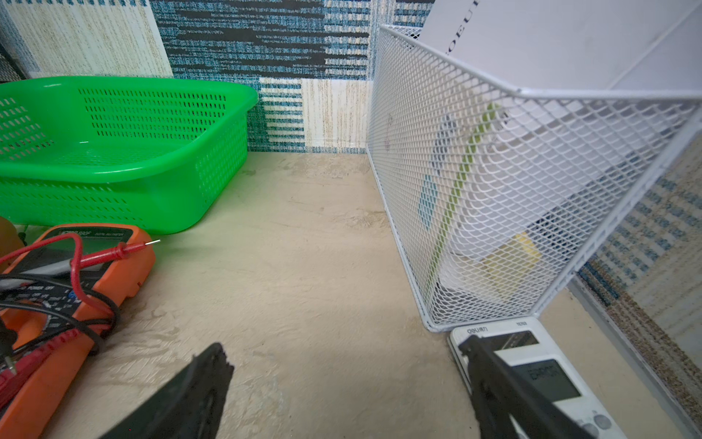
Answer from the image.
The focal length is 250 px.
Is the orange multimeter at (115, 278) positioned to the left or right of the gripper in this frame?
left

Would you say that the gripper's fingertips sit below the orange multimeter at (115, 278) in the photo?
yes

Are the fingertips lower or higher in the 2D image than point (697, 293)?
lower

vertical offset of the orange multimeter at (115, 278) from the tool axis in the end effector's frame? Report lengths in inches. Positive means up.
-1.6

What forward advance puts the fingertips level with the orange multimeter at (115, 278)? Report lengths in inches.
3.6

